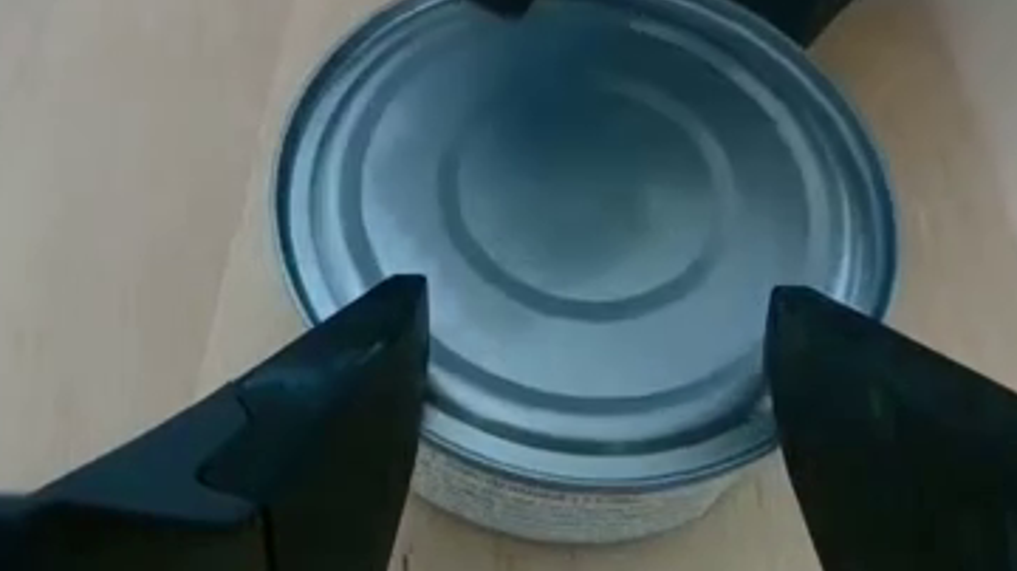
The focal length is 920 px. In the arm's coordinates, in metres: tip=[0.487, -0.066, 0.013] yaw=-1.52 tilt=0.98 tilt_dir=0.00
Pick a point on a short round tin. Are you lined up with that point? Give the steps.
Short round tin: at (597, 159)
Spot straight below the gripper: (597, 327)
Error right in the picture ≈ 0.001 m
Error up in the picture ≈ 0.024 m
Picture right, in the arm's axes = (cos(yaw), sin(yaw)) = (cos(-1.52), sin(-1.52)) = (0.051, -0.999)
Picture up, in the arm's axes = (-sin(yaw), cos(yaw)) = (0.999, 0.051)
Move = error right × picture right + error up × picture up = 0.001 × (0.051, -0.999) + 0.024 × (0.999, 0.051) = (0.024, 0.000) m
New position = tip + move = (0.487, -0.066) + (0.024, 0.000) = (0.511, -0.066) m
Length of the move = √(0.024² + 0.000²) = 0.024 m
Lined up (within 0.02 m)? 0.024 ≥ 0.02, so no
